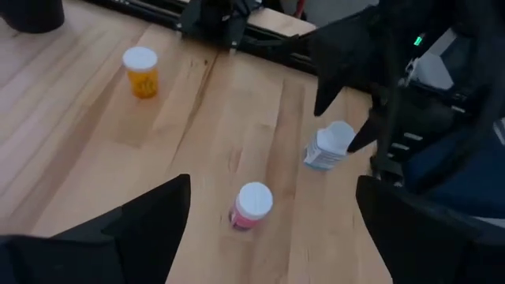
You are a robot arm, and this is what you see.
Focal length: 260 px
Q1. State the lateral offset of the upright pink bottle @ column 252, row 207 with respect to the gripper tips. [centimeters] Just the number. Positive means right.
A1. -1.3

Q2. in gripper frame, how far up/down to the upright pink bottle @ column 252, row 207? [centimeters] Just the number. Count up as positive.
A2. -10.1

